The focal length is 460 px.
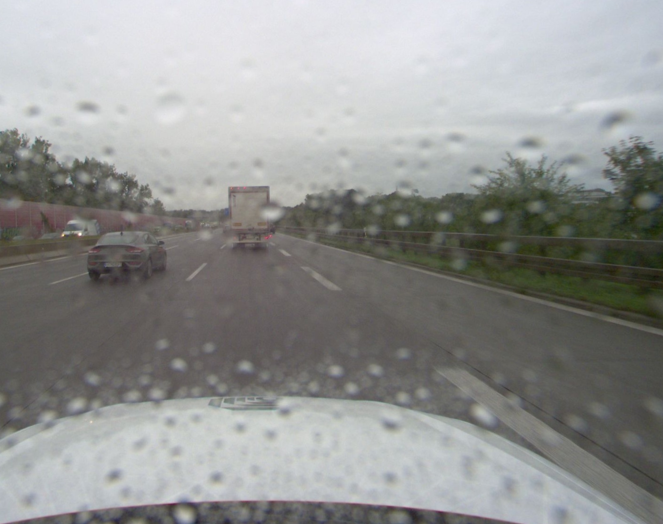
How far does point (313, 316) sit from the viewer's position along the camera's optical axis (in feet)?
25.6

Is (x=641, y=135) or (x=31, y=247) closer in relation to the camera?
(x=641, y=135)

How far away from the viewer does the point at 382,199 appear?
38.7 m

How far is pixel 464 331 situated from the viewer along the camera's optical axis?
7.02m

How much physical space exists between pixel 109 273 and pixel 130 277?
1.84 ft

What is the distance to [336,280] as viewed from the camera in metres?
12.8

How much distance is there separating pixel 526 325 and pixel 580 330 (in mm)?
638

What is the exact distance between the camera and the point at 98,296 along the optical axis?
34.2 feet

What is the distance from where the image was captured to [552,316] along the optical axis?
8.27 meters

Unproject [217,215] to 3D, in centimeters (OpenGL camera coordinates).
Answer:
(-709, 281, -2691)

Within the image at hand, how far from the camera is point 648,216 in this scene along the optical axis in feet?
45.3

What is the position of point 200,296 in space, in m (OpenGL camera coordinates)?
(-2.90, -0.74, -9.67)

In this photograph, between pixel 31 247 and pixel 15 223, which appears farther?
pixel 15 223

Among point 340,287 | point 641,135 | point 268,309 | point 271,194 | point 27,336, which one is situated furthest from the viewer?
point 271,194

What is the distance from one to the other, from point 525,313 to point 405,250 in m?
12.3

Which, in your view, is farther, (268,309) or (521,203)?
(521,203)

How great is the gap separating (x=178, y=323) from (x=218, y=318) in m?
0.75

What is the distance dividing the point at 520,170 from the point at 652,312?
15.2 m

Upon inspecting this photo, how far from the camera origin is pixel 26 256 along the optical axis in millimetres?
18892

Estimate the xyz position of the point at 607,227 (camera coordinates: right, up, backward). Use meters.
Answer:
(7.31, 1.03, -14.36)

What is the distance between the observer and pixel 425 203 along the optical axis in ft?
125

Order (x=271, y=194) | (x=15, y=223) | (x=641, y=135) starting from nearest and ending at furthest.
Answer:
(x=641, y=135) → (x=271, y=194) → (x=15, y=223)

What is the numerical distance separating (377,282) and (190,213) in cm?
1732
